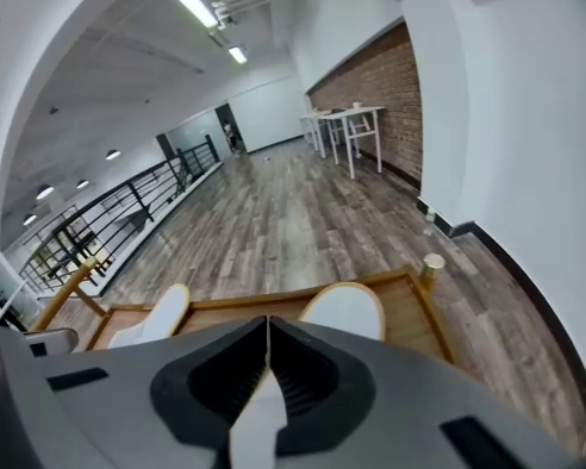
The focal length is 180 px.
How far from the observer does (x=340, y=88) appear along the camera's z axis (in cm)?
249.0

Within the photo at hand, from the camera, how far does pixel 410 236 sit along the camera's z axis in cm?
116.2

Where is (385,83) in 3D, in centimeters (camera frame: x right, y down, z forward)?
(97.3, -148.9, 142.4)

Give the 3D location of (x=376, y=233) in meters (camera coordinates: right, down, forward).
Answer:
(0.611, -0.003, 1.275)

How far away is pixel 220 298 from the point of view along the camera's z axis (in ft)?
3.747

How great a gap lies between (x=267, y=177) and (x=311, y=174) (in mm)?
836

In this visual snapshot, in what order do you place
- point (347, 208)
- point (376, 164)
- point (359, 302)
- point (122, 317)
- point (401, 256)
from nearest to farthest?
point (359, 302) → point (122, 317) → point (401, 256) → point (347, 208) → point (376, 164)

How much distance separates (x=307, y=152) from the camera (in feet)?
12.168

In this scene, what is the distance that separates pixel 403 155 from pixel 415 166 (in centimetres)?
21.1

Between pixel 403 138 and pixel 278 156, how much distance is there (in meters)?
3.182

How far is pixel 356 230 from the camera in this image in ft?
4.479

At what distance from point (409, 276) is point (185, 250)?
206.0cm

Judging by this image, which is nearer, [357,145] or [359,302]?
[359,302]

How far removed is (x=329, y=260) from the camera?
47.33 inches

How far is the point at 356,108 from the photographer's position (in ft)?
6.561

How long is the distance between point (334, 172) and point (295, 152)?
1.941 meters

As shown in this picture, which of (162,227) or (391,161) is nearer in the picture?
(391,161)

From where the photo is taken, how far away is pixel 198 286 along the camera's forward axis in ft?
4.221

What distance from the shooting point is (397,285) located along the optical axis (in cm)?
23.4

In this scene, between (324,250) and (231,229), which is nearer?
(324,250)

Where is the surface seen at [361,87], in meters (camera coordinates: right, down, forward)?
(0.926, -1.850, 1.882)

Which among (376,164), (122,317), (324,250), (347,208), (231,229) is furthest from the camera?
(376,164)

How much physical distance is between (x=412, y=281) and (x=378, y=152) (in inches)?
84.94
